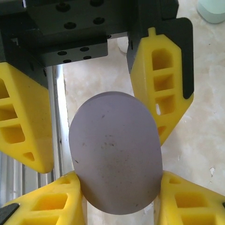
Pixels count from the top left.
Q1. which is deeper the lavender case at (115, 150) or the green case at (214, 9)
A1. The green case lies farther out.

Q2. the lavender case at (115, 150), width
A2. It's about 3.9 cm across.

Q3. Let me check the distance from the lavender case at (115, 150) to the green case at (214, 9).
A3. Close to 31.4 cm.

